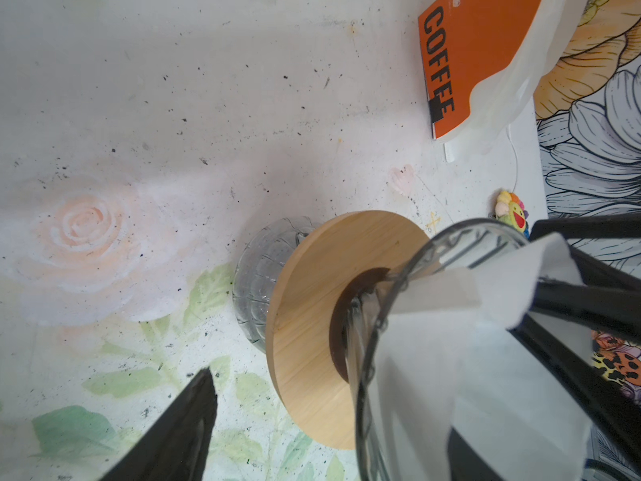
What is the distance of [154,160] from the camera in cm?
18.6

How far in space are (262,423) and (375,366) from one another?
8.11 inches

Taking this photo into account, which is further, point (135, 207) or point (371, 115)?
point (371, 115)

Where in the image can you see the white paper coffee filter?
(427, 353)

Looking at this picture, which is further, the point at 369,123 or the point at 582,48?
the point at 582,48

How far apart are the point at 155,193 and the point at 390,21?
0.930 feet

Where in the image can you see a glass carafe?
(257,283)

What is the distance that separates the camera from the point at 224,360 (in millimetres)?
218

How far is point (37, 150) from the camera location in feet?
0.509

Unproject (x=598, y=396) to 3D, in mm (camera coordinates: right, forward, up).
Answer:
(97, 103, -51)

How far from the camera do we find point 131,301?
18.5 centimetres

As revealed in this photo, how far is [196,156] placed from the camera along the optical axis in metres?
0.200

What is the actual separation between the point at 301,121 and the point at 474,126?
6.99 inches

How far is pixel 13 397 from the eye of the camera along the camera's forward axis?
0.157 m

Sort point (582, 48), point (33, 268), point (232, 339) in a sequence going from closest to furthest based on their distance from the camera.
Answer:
1. point (33, 268)
2. point (232, 339)
3. point (582, 48)

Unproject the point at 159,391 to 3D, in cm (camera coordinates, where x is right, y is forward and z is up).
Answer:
(-12.0, 19.6, -10.5)

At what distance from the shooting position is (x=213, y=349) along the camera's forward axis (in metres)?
0.213

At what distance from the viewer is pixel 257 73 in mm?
219

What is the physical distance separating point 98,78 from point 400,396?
0.786 feet
